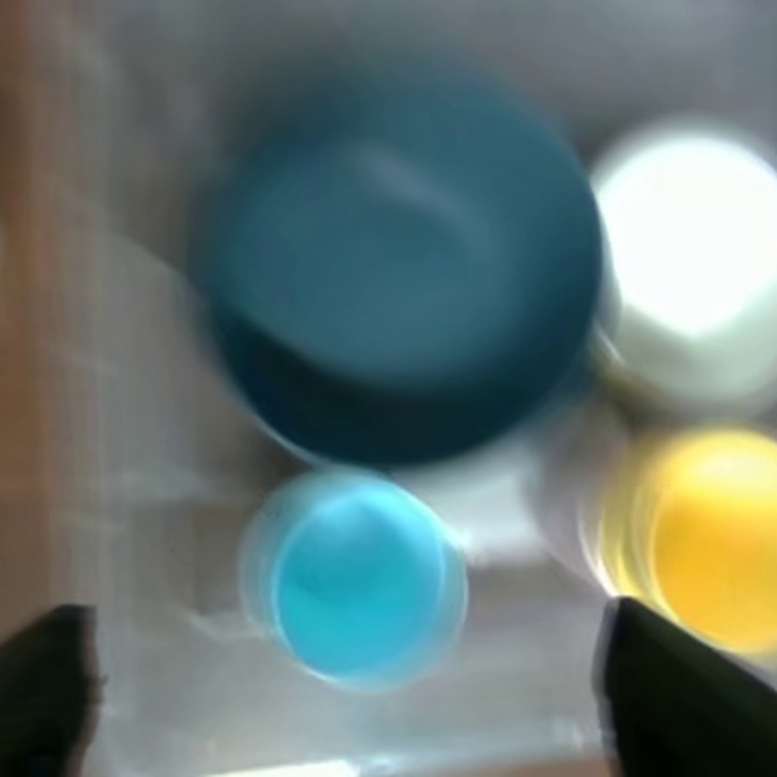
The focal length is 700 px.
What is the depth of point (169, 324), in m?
0.359
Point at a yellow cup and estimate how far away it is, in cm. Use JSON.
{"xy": [721, 549], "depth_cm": 26.2}
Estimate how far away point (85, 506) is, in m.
0.347
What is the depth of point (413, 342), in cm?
34.2
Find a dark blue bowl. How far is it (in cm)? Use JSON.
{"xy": [400, 244], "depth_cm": 33.8}
